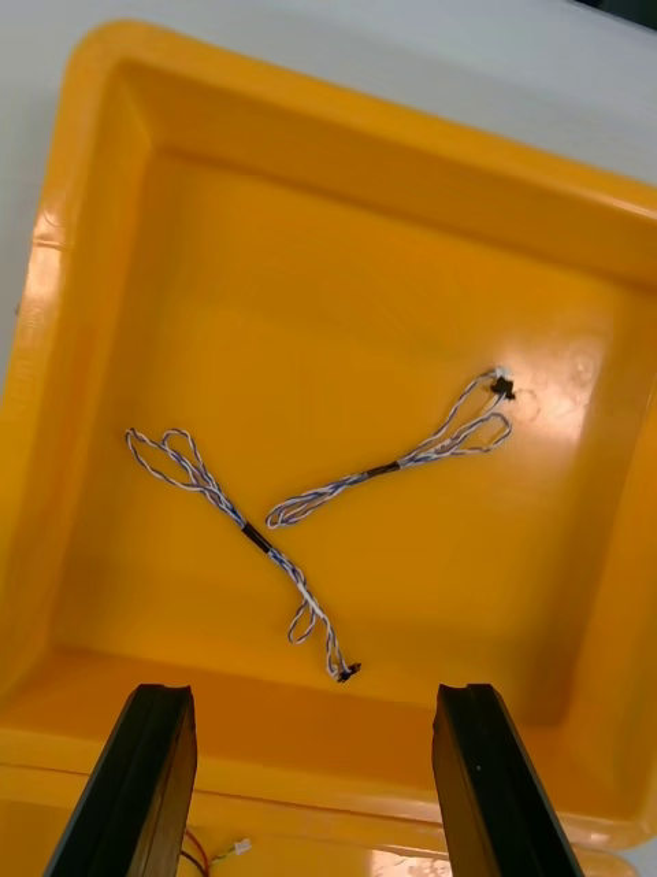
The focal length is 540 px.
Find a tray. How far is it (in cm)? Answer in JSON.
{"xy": [290, 281], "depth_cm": 28.5}
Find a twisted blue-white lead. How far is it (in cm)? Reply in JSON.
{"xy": [498, 381], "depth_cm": 30.0}
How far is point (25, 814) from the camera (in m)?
0.290
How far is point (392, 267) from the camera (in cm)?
29.2
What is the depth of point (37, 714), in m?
0.234
